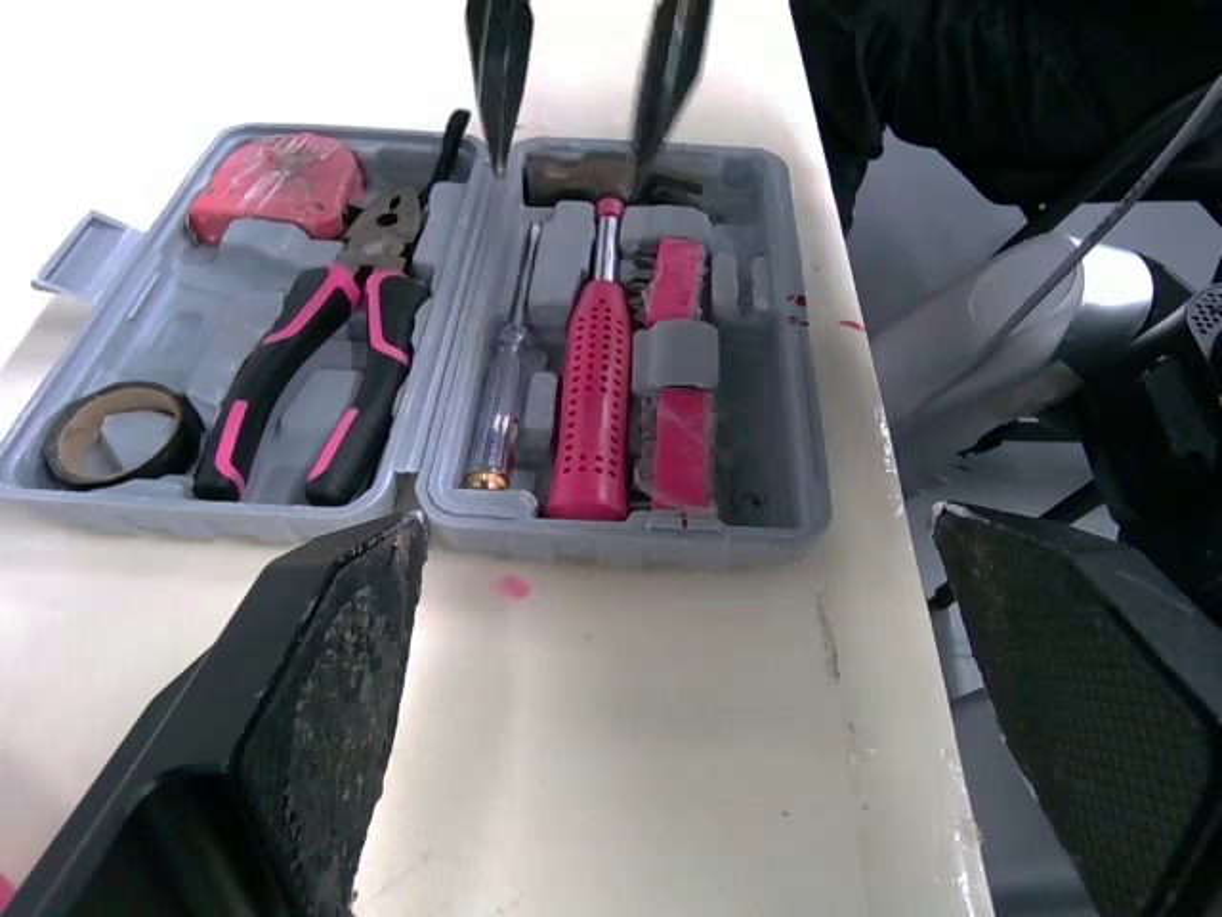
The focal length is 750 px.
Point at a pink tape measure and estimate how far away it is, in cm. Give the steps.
Location: (275, 186)
Edges: (199, 192), (365, 184)
Span in the image = sqrt((365 - 199)**2 + (192 - 184)**2) = 166 px
True span ~ 6.3 cm
Distance = focal length * true span / span in the image = 750 * 6.3 / 166 = 28.5 cm
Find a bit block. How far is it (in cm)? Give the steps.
Location: (669, 363)
Edges: (634, 357), (718, 357)
Span in the image = 718 - 634 = 84 px
True span ~ 2.8 cm
Distance = focal length * true span / span in the image = 750 * 2.8 / 84 = 25.0 cm
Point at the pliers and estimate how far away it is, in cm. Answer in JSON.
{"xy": [384, 367], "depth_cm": 23.8}
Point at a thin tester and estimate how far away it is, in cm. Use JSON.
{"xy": [505, 392], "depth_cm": 24.0}
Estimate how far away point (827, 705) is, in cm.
19.9
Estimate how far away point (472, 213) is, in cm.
28.9
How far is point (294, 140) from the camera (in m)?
0.314
